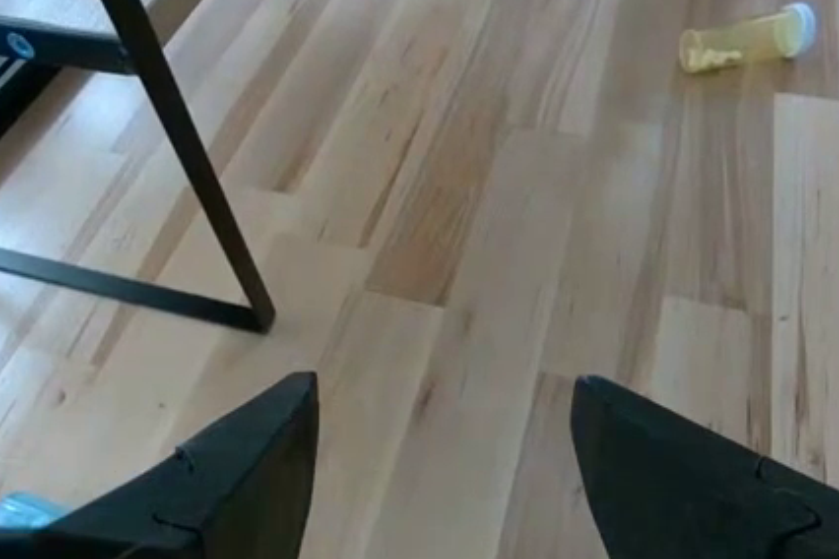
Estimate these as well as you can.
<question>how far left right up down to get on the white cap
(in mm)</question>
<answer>right by 195 mm and up by 69 mm</answer>
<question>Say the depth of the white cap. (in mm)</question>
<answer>326 mm</answer>
